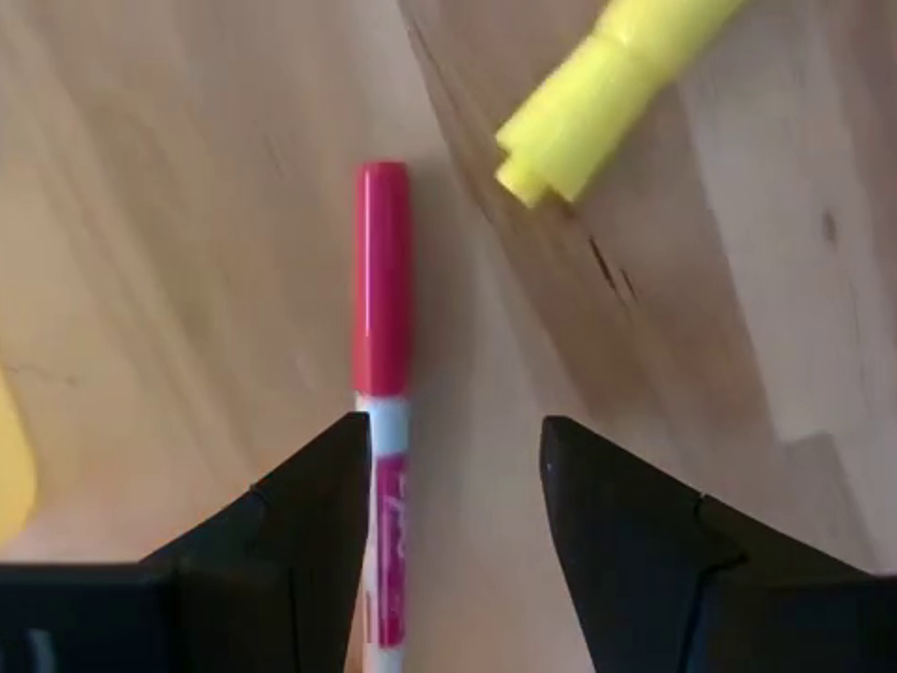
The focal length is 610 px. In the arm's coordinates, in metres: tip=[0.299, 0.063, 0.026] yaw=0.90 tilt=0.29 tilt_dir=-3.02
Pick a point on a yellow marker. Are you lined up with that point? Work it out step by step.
Yellow marker: at (559, 139)
Going straight down, the gripper lands at: (479, 418)
Gap right in the picture ≈ 0.015 m
Gap up in the picture ≈ 0.054 m
Picture right, in the arm's axes = (cos(yaw), sin(yaw)) = (cos(0.90), sin(0.90)) = (0.622, 0.783)
Picture up, in the arm's axes = (-sin(yaw), cos(yaw)) = (-0.783, 0.622)
Move = gap right × picture right + gap up × picture up = 0.015 × (0.622, 0.783) + 0.054 × (-0.783, 0.622) = (-0.033, 0.045) m
Target = tip + move = (0.299, 0.063) + (-0.033, 0.045) = (0.266, 0.108) m
Length of the move = √((-0.033)² + 0.045²) = 0.056 m
Lined up (within 0.02 m)? 0.056 ≥ 0.02, so no
